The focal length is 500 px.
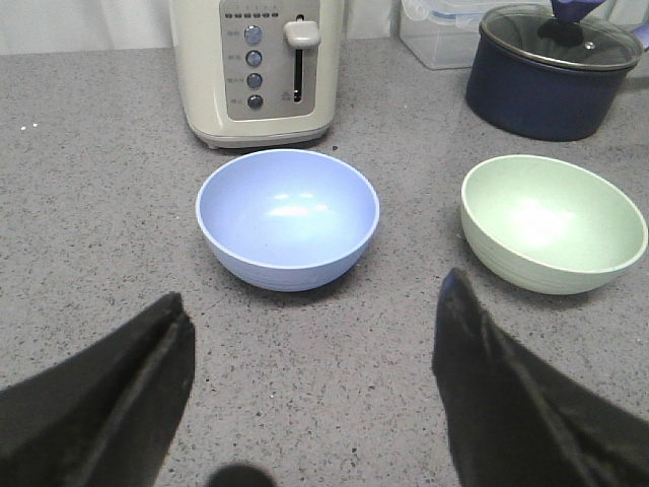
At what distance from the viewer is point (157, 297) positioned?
0.362 metres

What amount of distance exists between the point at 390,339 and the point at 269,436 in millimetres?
105

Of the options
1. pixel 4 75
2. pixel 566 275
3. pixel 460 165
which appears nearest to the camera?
pixel 566 275

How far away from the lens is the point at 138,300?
35.9 centimetres

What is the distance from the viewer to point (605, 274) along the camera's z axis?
0.333 meters

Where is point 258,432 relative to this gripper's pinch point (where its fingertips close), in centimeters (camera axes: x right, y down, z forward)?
(-3.9, 9.0, 17.8)

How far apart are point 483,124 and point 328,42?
22.4 centimetres

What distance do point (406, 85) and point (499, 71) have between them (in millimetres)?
128

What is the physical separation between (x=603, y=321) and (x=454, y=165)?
200mm

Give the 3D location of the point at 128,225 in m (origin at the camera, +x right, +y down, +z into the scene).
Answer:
(-0.162, 0.002, 0.414)

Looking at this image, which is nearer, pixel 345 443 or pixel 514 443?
pixel 514 443

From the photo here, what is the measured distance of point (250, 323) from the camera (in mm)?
351

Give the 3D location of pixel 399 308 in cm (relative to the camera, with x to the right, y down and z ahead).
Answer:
(5.4, 6.3, 36.8)

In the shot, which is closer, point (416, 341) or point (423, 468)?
point (423, 468)

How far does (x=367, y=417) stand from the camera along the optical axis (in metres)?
0.305

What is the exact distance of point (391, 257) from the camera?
1.334 feet

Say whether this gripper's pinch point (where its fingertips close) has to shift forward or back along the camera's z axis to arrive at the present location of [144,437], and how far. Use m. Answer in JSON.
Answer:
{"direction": "back", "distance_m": 0.028}

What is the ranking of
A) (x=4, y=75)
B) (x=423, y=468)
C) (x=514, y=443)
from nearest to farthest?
(x=514, y=443)
(x=423, y=468)
(x=4, y=75)

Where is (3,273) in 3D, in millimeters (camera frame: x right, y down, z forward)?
(-236, 37, 370)

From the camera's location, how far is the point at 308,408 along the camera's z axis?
1.008ft

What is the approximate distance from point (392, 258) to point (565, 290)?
0.126m

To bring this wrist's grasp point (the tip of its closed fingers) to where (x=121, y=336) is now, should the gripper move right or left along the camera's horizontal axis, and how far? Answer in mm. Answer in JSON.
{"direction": "left", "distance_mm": 35}

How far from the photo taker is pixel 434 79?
0.642 metres

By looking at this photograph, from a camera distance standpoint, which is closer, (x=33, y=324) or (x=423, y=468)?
(x=423, y=468)

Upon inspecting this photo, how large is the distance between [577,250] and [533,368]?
368 mm

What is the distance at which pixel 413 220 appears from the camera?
1.442ft

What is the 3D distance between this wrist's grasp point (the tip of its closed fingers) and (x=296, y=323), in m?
0.240
